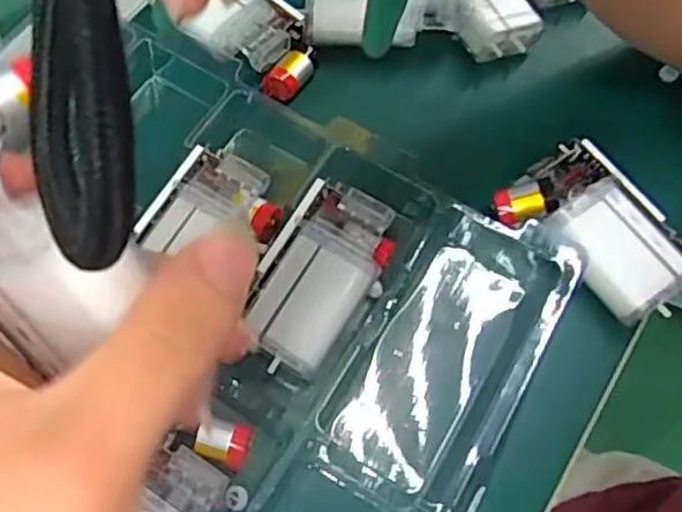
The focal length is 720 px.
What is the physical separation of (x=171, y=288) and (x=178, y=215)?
170 millimetres

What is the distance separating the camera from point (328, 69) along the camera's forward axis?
14.79 inches

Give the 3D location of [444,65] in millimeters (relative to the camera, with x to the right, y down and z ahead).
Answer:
(53, -99, 384)

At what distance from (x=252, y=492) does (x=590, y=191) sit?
0.19 meters

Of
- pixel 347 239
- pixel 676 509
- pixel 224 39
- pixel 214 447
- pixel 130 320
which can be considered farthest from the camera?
pixel 676 509

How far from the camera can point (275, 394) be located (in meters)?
0.30

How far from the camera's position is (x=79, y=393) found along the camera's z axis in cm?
12.6

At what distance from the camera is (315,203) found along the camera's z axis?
0.31 meters

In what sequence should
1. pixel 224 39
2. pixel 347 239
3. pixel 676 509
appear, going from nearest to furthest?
pixel 347 239 < pixel 224 39 < pixel 676 509

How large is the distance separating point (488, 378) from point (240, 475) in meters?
0.12

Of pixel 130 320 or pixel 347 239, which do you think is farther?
pixel 347 239

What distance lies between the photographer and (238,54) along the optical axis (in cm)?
35.6

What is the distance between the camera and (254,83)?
0.36 meters

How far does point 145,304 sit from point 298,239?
0.17 meters

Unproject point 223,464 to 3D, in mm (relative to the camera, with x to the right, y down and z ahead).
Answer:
(-46, 80, 278)

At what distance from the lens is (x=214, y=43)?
35.4 centimetres

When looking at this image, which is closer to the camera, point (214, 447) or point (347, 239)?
point (214, 447)

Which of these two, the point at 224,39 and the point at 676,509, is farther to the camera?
the point at 676,509

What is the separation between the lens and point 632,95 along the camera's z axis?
15.43 inches

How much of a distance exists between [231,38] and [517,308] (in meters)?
0.19

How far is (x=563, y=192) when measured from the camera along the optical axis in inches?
13.25

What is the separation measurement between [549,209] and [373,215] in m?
0.08

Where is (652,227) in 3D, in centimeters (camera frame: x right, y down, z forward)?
(13.1, -1.3, 33.0)
